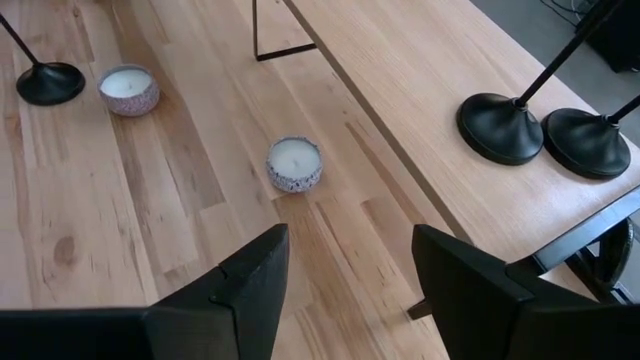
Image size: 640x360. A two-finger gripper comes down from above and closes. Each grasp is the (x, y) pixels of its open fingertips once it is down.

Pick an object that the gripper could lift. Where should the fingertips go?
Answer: [[97, 109], [167, 87]]

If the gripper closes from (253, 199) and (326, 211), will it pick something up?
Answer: No

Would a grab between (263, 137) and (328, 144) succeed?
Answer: No

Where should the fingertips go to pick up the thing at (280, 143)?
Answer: [[258, 167], [327, 174]]

